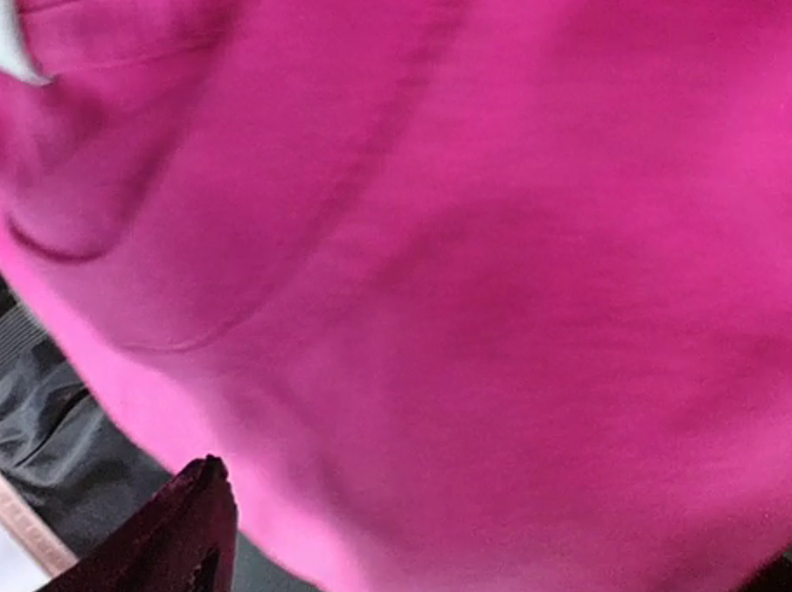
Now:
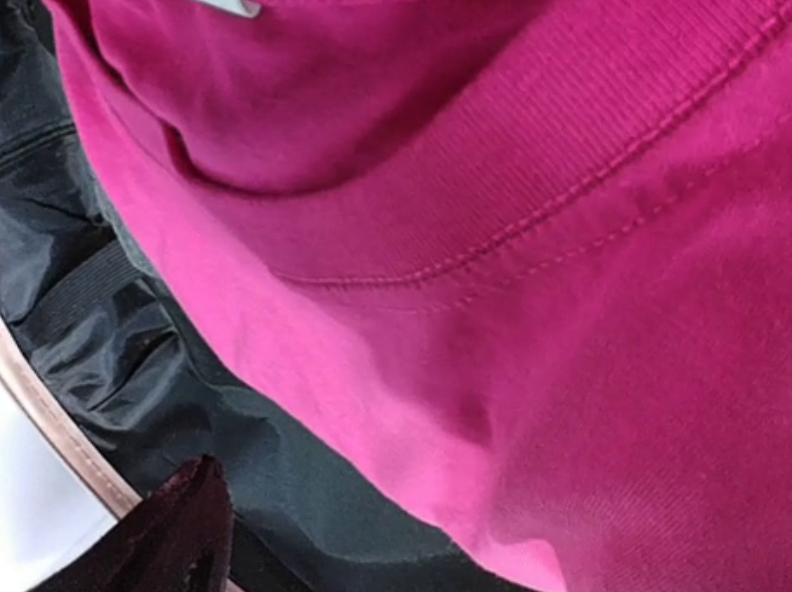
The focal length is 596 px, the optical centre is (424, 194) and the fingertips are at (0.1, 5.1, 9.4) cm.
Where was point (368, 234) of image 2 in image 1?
[144, 298]
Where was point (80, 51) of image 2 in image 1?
out of view
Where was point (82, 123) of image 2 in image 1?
out of view
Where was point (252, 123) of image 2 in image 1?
[47, 190]
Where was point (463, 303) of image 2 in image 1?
[258, 363]
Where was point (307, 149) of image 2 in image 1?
[87, 213]
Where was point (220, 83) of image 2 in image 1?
[27, 151]
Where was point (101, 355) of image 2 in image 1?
[22, 411]
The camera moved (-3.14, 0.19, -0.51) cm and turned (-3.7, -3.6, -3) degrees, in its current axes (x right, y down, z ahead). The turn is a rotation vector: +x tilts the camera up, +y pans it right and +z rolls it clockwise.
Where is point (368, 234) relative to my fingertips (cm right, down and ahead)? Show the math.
Match in image 1: (144, 298)
Lens distortion: too large to triangulate
Depth ≈ 9.5 cm
Right of the camera = (x - centre x) · depth / focal length = (368 - 424) · 9.5 / 596 = -0.9 cm
Down from the camera = (y - centre y) · depth / focal length = (234 - 194) · 9.5 / 596 = 0.6 cm
From the fingertips = (right, down, depth) - fingertips = (-0.9, 0.6, 9.5) - (0.1, 5.1, 9.4) = (-1.0, -4.5, 0.1) cm
Between the fingers? no
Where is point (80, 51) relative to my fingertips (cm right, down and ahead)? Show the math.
Match in image 1: out of view, so can't triangulate
Depth ≈ 13.6 cm
Right of the camera ≈ -9.1 cm
Down from the camera ≈ -3.8 cm
From the fingertips = (right, down, depth) - fingertips = (-9.1, -3.8, 13.6) - (0.1, 5.1, 9.4) = (-9.2, -8.9, 4.2) cm
Between the fingers? no
